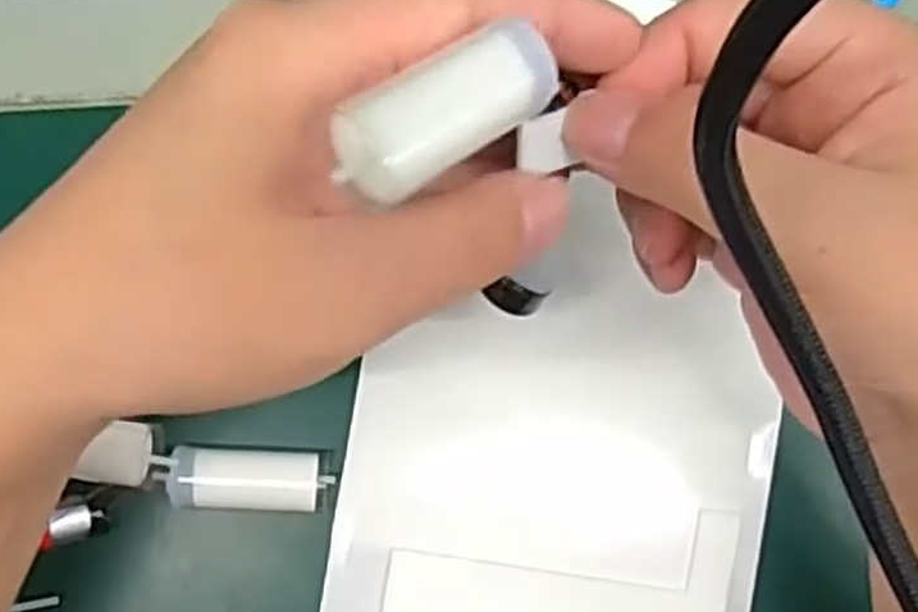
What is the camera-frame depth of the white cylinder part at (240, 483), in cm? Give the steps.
Edges: (152, 474), (329, 483)
Physical size across the line of sight ≈ 5.9 cm
Size in the image = √((329 − 152)² + (483 − 474)²) = 177 px
Focal length ≈ 990 px
Distance from the camera = focal length × physical size ÷ size in the image = 990 × 5.9 ÷ 177 = 33.0 cm
